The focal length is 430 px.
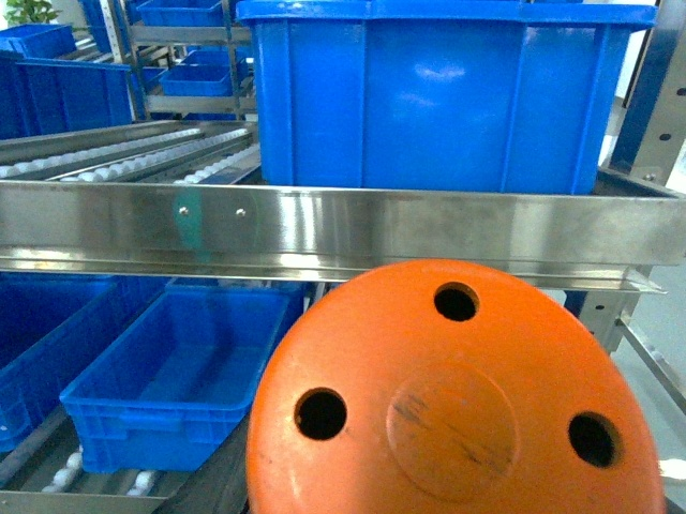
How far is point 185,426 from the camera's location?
2.321 ft

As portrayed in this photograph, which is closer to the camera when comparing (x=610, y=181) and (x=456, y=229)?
(x=456, y=229)

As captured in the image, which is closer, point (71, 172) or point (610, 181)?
point (610, 181)

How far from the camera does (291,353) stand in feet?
0.255

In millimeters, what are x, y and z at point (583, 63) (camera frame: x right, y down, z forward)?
(195, -172, 362)

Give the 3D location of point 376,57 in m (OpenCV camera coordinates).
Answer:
(0.021, -0.179, 0.366)

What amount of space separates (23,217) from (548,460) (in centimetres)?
52.0

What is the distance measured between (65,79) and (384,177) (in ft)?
3.059

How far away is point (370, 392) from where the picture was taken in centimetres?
7.3

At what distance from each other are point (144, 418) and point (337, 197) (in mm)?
537

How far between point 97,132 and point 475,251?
0.873m

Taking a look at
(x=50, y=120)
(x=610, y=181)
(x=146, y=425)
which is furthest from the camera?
(x=50, y=120)

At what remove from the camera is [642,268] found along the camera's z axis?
0.461m

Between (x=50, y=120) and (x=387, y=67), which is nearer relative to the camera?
(x=387, y=67)

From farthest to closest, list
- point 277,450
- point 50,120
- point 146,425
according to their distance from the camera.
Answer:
point 50,120, point 146,425, point 277,450

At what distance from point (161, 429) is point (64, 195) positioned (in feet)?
1.478

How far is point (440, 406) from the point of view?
7.0cm

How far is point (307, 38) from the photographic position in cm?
36.2

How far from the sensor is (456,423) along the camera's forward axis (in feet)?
0.227

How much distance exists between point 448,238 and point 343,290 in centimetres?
34.4

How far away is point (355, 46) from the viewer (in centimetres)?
36.3

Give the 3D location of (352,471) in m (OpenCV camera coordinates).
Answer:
(0.000, 0.032, 0.067)

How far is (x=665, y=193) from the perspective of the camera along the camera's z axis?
0.419 meters
